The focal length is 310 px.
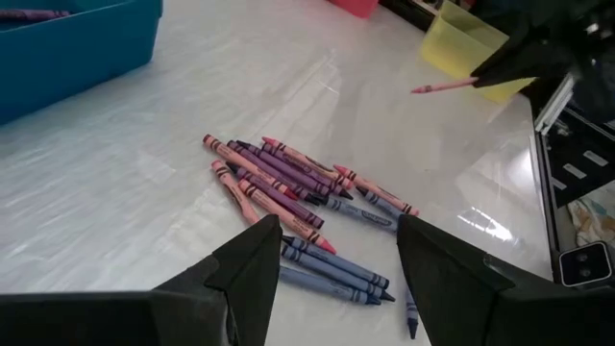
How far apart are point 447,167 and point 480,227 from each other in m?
0.079

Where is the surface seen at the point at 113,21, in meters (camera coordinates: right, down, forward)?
(-0.143, -0.113, 0.224)

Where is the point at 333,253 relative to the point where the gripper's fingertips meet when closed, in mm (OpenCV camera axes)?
(8, 38, 122)

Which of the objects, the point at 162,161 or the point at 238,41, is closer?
the point at 162,161

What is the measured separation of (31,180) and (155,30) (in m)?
0.157

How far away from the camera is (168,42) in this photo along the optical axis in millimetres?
318

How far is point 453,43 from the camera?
0.506 meters

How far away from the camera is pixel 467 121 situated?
1.502 ft

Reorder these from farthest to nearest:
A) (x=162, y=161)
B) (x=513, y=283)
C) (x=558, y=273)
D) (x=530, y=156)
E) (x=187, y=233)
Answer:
(x=530, y=156)
(x=558, y=273)
(x=162, y=161)
(x=187, y=233)
(x=513, y=283)

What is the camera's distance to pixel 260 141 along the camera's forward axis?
0.925 ft

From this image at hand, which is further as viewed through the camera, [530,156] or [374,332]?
[530,156]

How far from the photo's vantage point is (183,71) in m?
0.300

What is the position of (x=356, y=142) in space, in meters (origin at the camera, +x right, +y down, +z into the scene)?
(0.050, -0.036, 0.332)

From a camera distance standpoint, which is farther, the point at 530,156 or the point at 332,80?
the point at 530,156

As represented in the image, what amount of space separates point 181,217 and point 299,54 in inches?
10.81

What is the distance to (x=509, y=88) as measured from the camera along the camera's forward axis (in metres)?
0.512

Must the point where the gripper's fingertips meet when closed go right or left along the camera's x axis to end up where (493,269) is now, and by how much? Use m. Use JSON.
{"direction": "right", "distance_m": 0.029}

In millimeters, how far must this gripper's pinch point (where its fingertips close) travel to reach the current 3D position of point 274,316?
114

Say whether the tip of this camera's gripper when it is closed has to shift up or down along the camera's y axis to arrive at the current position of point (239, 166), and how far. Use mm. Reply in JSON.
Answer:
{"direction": "up", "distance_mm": 27}

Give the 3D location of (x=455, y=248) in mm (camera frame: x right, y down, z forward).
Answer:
(36, 18, 77)

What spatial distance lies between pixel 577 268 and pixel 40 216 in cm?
43.8

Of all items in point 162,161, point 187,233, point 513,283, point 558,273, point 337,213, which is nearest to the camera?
point 513,283

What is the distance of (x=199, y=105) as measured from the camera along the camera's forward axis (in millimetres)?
282

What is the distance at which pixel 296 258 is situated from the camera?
0.216 m

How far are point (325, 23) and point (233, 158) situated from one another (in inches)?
13.30

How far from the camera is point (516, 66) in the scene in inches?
12.28

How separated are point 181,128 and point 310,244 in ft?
0.471
